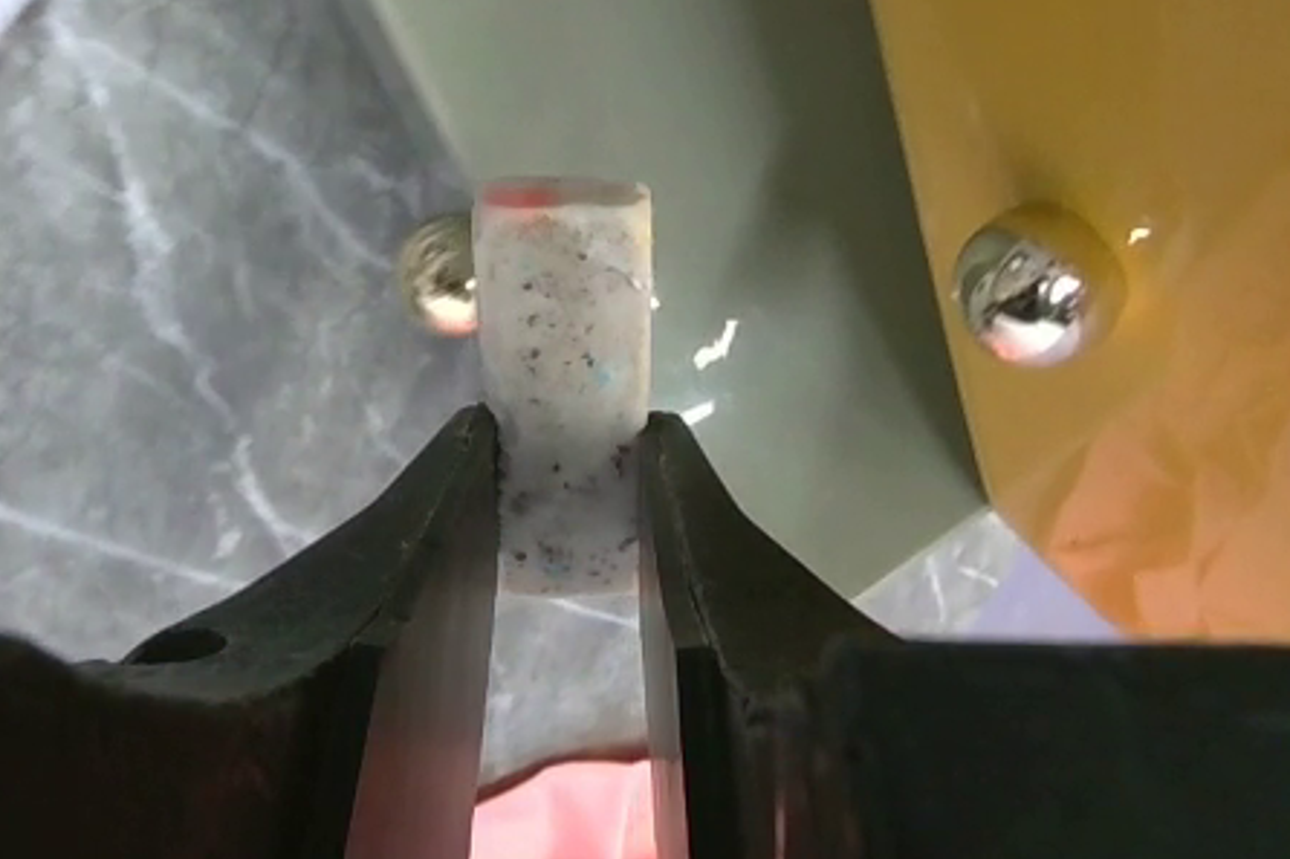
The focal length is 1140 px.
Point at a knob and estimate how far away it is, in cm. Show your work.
Pixel: (1039, 284)
Edge pixels: (973, 329), (1103, 242)
Apparent size = sqrt((1103 - 973)^2 + (329 - 242)^2) = 156 px
Real size ≈ 2.1 cm
Distance from the camera = focal length * real size / apparent size = 1140 * 2.1 / 156 = 15.3 cm
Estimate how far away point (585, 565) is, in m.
0.141
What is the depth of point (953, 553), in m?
0.440
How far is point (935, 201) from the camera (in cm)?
19.3
